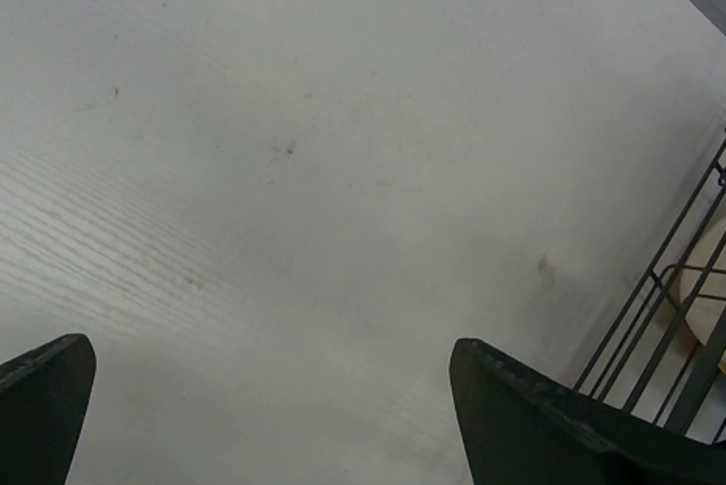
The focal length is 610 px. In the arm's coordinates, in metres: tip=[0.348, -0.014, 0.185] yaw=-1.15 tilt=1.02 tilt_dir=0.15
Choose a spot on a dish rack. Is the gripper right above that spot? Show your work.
Dish rack: pixel (648, 368)
Going straight down, the gripper lands at: (146, 336)
Offset right in the image ≈ 0.347 m
Offset up in the image ≈ -0.022 m
Image right, in the arm's axes = (cos(yaw), sin(yaw)) = (cos(-1.15), sin(-1.15)) = (0.408, -0.913)
Image up, in the arm's axes = (-sin(yaw), cos(yaw)) = (0.913, 0.408)
Move = offset right × image right + offset up × image up = 0.347 × (0.408, -0.913) + (-0.022) × (0.913, 0.408) = (0.121, -0.326) m
Target = tip + move = (0.348, -0.014) + (0.121, -0.326) = (0.469, -0.340) m
Length of the move = √(0.121² + (-0.326)²) = 0.348 m
Lined up (within 0.02 m)? 0.348 ≥ 0.02, so no
